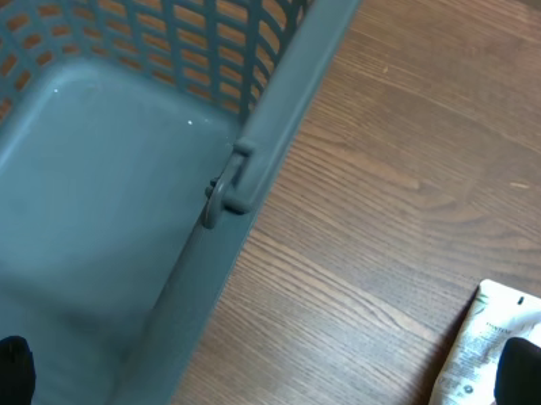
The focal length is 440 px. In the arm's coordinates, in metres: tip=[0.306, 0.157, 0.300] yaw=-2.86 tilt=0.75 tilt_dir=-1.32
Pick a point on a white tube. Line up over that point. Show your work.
White tube: pixel (509, 314)
Where the gripper would land: (248, 345)
Gap right in the image ≈ 0.216 m
Gap up in the image ≈ 0.025 m
Image right, in the arm's axes = (cos(yaw), sin(yaw)) = (cos(-2.86), sin(-2.86)) = (-0.961, -0.278)
Image up, in the arm's axes = (-sin(yaw), cos(yaw)) = (0.278, -0.961)
Move = gap right × image right + gap up × image up = 0.216 × (-0.961, -0.278) + 0.025 × (0.278, -0.961) = (-0.201, -0.084) m
Target = tip + move = (0.306, 0.157) + (-0.201, -0.084) = (0.105, 0.073) m
Distance to move = √((-0.201)² + (-0.084)²) = 0.218 m
Lined up before moving (within 0.02 m)? 0.218 ≥ 0.02, so no
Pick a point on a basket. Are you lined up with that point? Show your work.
Basket: pixel (65, 99)
Where the gripper would land: (248, 345)
Gap right in the image ≈ -0.179 m
Gap up in the image ≈ 0.224 m
Image right, in the arm's axes = (cos(yaw), sin(yaw)) = (cos(-2.86), sin(-2.86)) = (-0.961, -0.278)
Image up, in the arm's axes = (-sin(yaw), cos(yaw)) = (0.278, -0.961)
Move = gap right × image right + gap up × image up = -0.179 × (-0.961, -0.278) + 0.224 × (0.278, -0.961) = (0.234, -0.166) m
Target = tip + move = (0.306, 0.157) + (0.234, -0.166) = (0.540, -0.009) m
Distance to move = √(0.234² + (-0.166)²) = 0.287 m
Lined up (within 0.02 m)? 0.287 ≥ 0.02, so no
